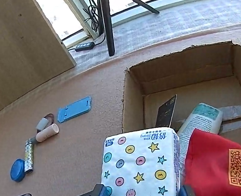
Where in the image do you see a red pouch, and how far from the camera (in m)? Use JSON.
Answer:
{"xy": [232, 184], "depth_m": 0.126}

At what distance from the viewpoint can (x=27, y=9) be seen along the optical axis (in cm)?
40.5

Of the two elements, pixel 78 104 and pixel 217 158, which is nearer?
pixel 217 158

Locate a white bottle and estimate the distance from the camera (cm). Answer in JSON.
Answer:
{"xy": [203, 117], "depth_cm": 21.4}

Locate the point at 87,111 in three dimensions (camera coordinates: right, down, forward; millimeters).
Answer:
(-63, 24, 361)

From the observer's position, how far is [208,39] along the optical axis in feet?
1.129

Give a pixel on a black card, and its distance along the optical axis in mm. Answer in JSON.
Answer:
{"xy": [165, 110], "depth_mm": 249}

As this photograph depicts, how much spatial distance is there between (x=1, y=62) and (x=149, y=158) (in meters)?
0.561

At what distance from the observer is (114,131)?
302mm

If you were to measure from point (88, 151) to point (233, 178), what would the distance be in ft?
0.748

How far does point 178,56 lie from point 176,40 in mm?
144

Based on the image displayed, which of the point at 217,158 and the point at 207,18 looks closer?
the point at 217,158

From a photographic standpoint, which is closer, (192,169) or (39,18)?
(192,169)

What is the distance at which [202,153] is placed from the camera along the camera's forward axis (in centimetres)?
16.5

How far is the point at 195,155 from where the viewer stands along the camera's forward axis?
171 millimetres

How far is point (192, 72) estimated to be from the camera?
27.2 centimetres

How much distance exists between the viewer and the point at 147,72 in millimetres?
282

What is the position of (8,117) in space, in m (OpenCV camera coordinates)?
(-0.361, 0.043, 0.543)

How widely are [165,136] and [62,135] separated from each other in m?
0.281

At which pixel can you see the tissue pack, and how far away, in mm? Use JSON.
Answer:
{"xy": [141, 181], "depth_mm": 104}

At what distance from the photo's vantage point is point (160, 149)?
0.111 meters
